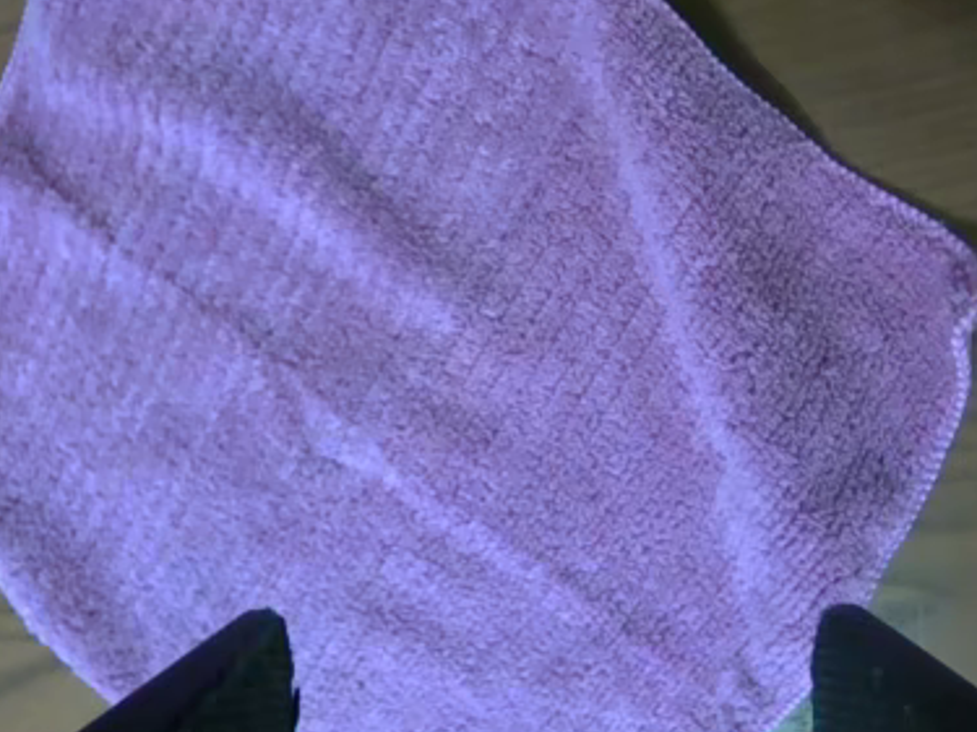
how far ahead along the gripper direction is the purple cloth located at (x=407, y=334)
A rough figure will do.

Around 0.16 m to go.

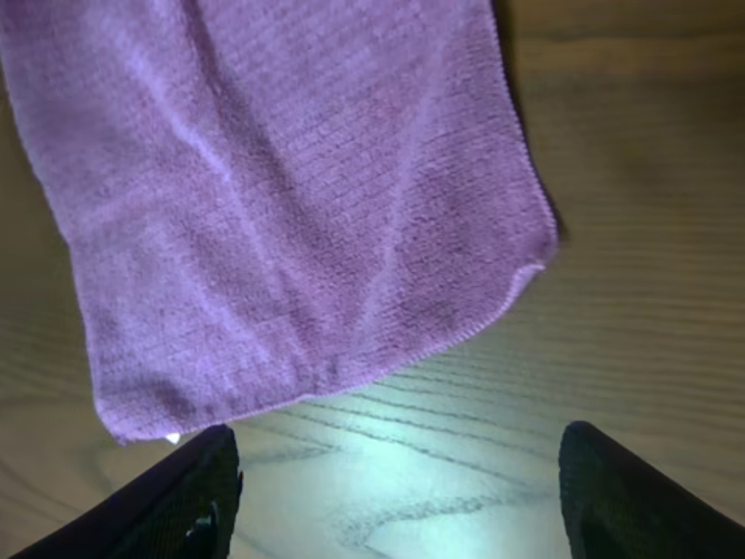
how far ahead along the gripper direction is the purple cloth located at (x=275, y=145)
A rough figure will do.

Around 0.20 m to go.

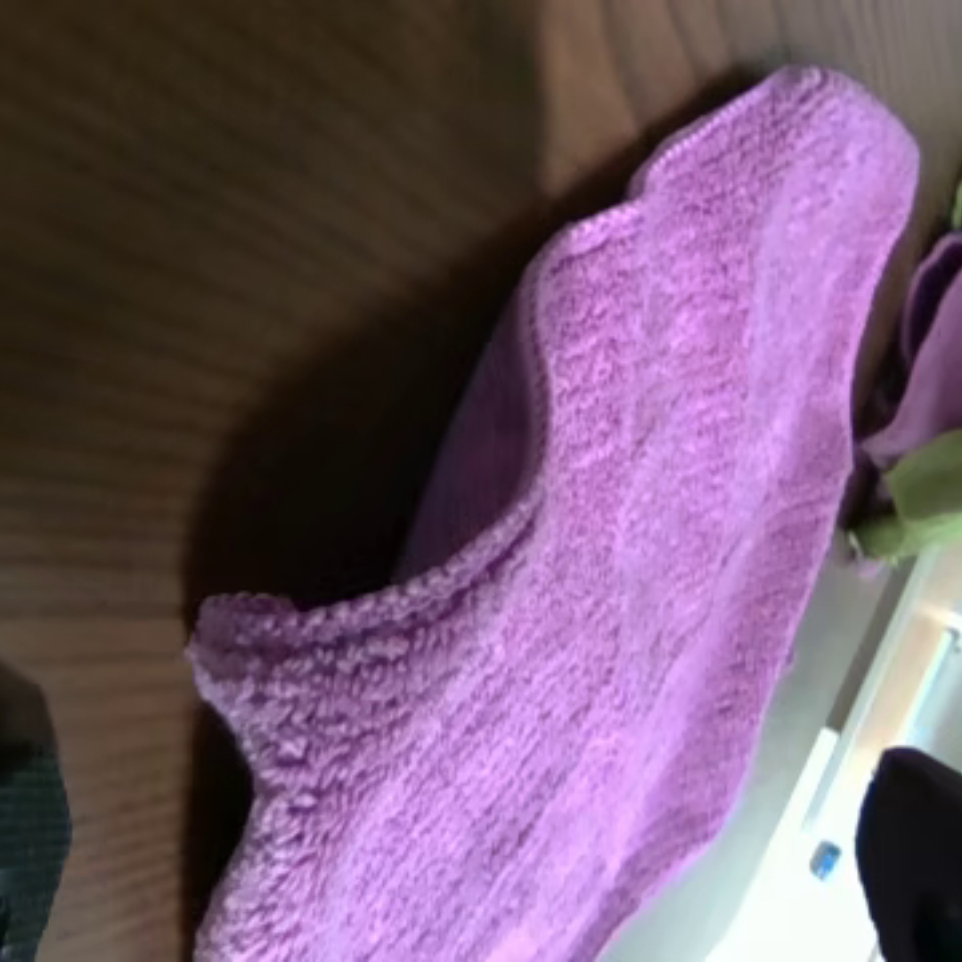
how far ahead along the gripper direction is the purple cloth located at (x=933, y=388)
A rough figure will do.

Around 0.32 m to go.

